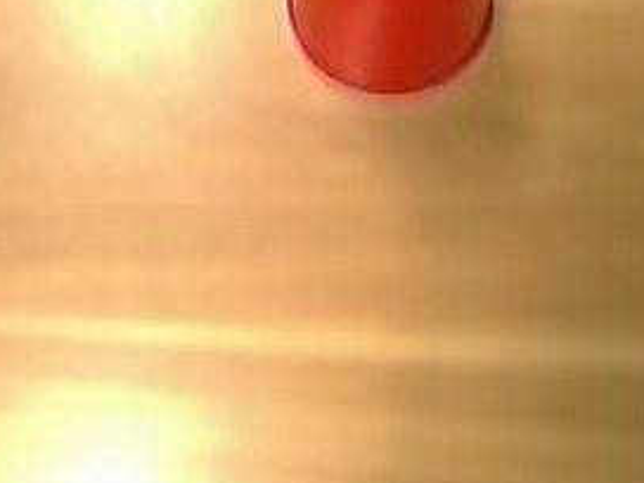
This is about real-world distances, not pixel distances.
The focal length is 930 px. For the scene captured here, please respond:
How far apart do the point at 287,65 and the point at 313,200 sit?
0.204 feet

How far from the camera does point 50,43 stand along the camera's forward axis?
410mm

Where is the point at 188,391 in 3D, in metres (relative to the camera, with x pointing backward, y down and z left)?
(-0.383, 0.061, 0.054)

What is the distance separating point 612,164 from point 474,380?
0.11m

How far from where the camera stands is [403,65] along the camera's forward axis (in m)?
0.38

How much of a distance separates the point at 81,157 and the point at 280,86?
0.09m

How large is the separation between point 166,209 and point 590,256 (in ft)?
0.60

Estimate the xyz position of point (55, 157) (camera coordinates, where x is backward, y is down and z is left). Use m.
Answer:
(-0.401, -0.036, 0.113)

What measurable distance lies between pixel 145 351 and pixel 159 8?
15.1 cm

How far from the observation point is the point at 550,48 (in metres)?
0.41

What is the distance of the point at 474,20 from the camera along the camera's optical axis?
1.232 feet

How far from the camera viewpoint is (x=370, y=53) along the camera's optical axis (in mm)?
372

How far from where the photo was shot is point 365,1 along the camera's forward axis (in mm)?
338

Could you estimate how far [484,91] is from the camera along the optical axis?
0.41m

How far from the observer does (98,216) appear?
1.301ft

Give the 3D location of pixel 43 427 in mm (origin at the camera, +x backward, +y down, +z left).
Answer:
(-381, 74, 111)

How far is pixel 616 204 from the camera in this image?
39.7 centimetres

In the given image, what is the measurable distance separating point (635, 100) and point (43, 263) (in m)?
0.27
